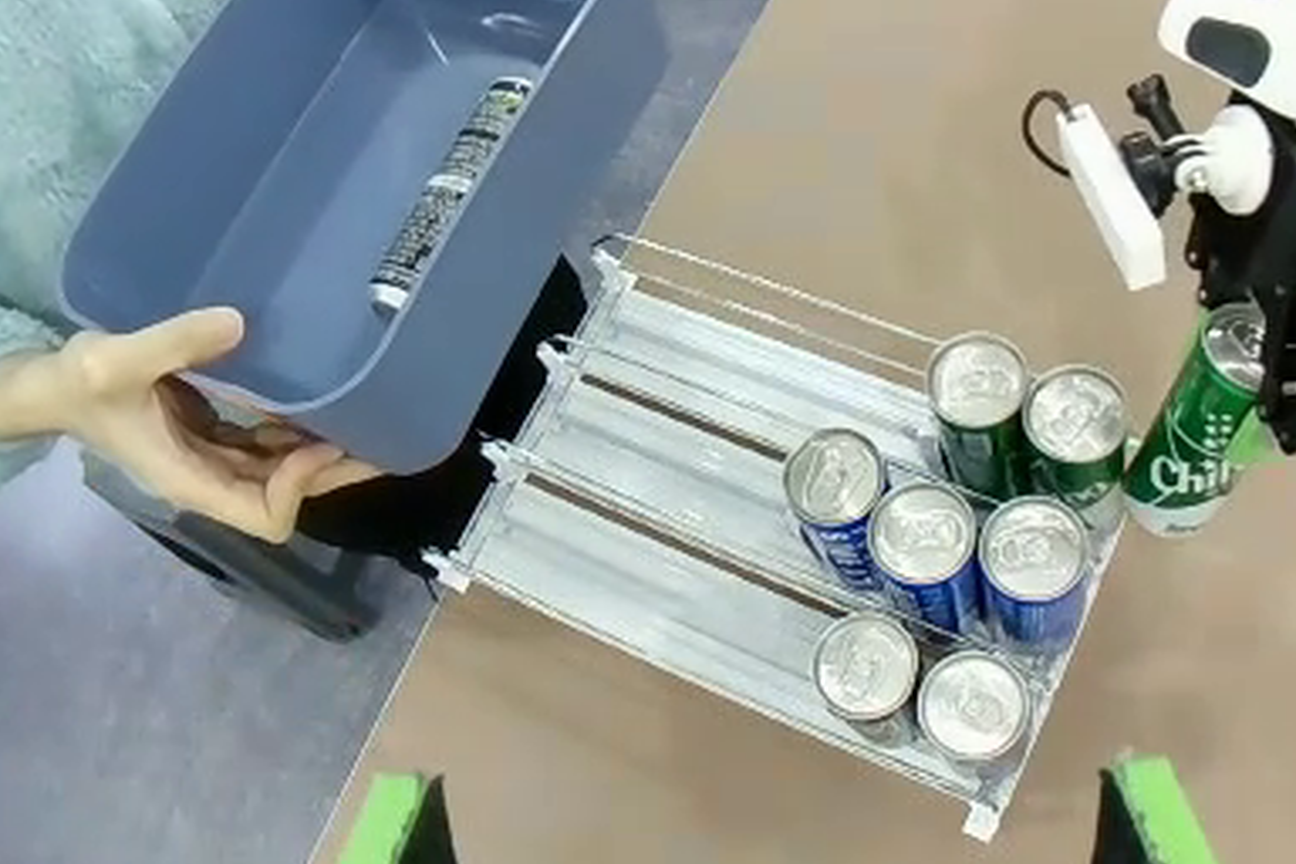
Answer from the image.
The longer of the green can at pixel column 980, row 369 and the blue bin at pixel column 258, row 197 in real life is the blue bin.
In image terms, the vertical direction the blue bin at pixel column 258, row 197 must move to reach the dark can at pixel column 835, row 470 is down.
Measured against the dark can at pixel column 835, row 470, the blue bin at pixel column 258, row 197 falls to the left in the image.
With respect to the green can at pixel column 980, row 369, the blue bin at pixel column 258, row 197 is positioned to the left in the frame.
